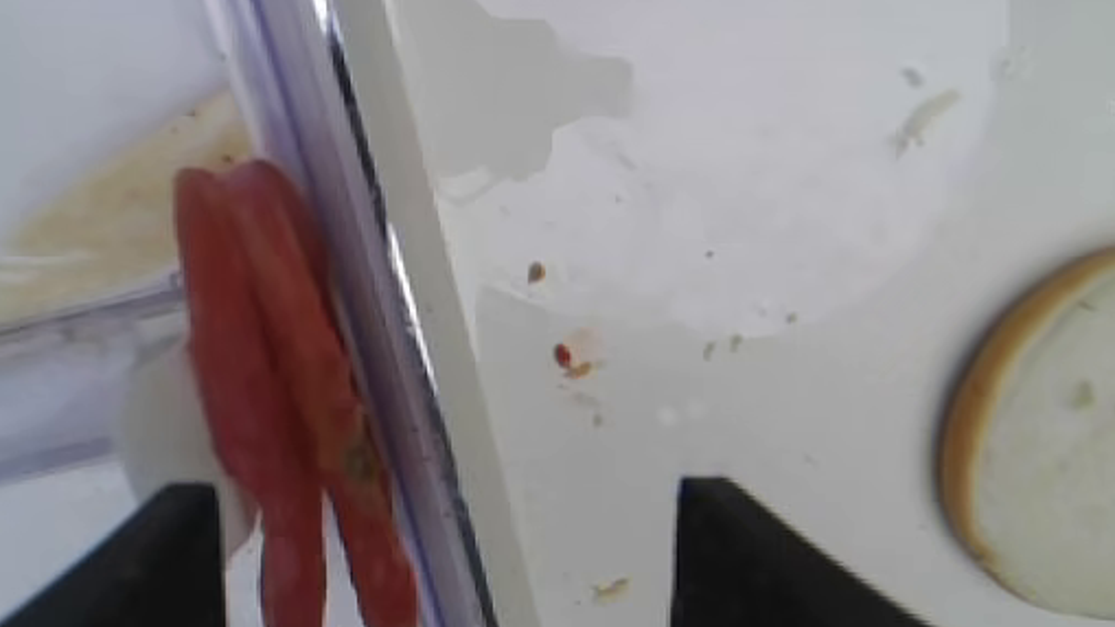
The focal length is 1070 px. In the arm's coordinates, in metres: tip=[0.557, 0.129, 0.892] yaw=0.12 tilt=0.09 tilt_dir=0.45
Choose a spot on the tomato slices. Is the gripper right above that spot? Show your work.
Tomato slices: at (288, 428)
Going straight down, the gripper lands at: (398, 272)
Offset right in the picture ≈ -0.022 m
Offset up in the picture ≈ -0.014 m
Picture right, in the arm's axes = (cos(yaw), sin(yaw)) = (cos(0.12), sin(0.12)) = (0.993, 0.120)
Picture up, in the arm's axes = (-sin(yaw), cos(yaw)) = (-0.120, 0.993)
Move = offset right × picture right + offset up × picture up = -0.022 × (0.993, 0.120) + (-0.014) × (-0.120, 0.993) = (-0.020, -0.017) m
Target = tip + move = (0.557, 0.129) + (-0.020, -0.017) = (0.537, 0.112) m
Distance to move = √((-0.020)² + (-0.017)²) = 0.026 m
Lined up (within 0.02 m)? 0.026 ≥ 0.02, so no
